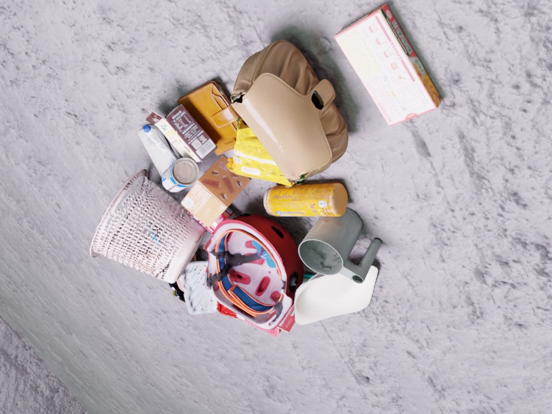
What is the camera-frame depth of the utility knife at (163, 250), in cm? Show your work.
Edge pixels: (166, 218), (166, 282)
Actual size parallel to the image plane ≈ 15.4 cm
Apparent size = 282 - 218 = 64 px
Focal length ≈ 530 px
Depth = focal length × actual size / apparent size = 530 × 15.4 / 64 = 127.5 cm
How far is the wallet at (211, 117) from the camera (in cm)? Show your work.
Edge pixels: (191, 91), (233, 147)
Actual size parallel to the image plane ≈ 12.9 cm
Apparent size = √((233 - 191)² + (147 - 91)²) = 70 px
Depth = focal length × actual size / apparent size = 530 × 12.9 / 70 = 97.7 cm
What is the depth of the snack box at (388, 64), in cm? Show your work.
Edge pixels: (359, 19), (418, 116)
Actual size parallel to the image plane ≈ 15.6 cm
Apparent size = √((418 - 359)² + (116 - 19)²) = 114 px
Depth = focal length × actual size / apparent size = 530 × 15.6 / 114 = 72.5 cm
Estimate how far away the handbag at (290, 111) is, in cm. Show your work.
Edge pixels: (251, 55), (332, 162)
Actual size parallel to the image plane ≈ 19.9 cm
Apparent size = √((332 - 251)² + (162 - 55)²) = 134 px
Depth = focal length × actual size / apparent size = 530 × 19.9 / 134 = 78.7 cm
